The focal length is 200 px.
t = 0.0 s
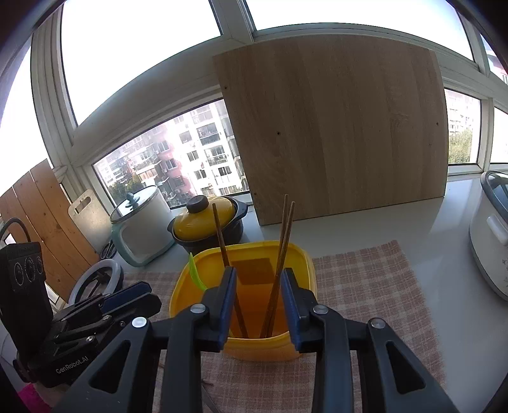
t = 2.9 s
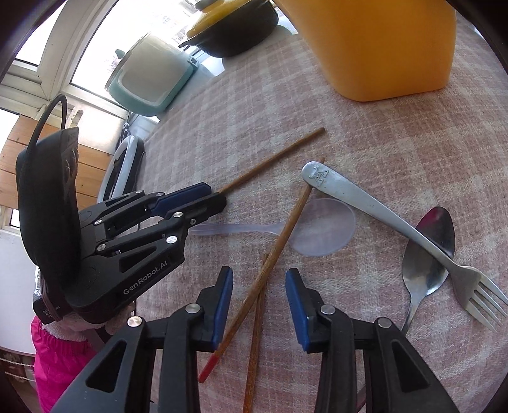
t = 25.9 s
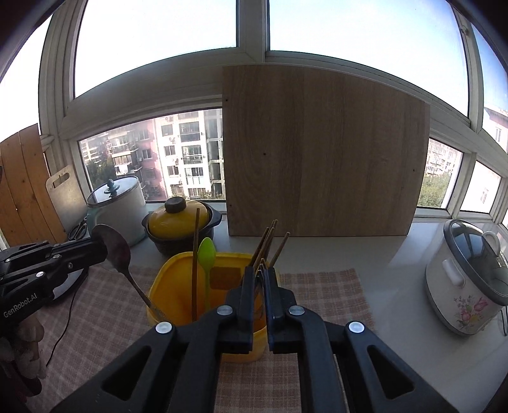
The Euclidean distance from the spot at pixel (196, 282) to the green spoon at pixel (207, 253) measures 43 mm.
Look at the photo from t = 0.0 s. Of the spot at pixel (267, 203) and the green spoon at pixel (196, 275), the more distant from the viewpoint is the spot at pixel (267, 203).
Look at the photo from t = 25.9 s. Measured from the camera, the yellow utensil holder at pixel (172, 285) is 230 mm away.
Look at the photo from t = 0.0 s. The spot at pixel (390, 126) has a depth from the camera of 310 mm.
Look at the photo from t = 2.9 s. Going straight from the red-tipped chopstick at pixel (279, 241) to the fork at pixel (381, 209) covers 69 mm.
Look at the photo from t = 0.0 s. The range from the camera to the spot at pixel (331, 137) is 349 mm.
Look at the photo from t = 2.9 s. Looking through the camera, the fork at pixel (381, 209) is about 98 mm away.
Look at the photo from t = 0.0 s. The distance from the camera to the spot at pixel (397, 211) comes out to 382 mm.
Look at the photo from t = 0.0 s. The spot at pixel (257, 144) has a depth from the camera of 385 mm.
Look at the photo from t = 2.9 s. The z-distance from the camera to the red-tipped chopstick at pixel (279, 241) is 130 mm.
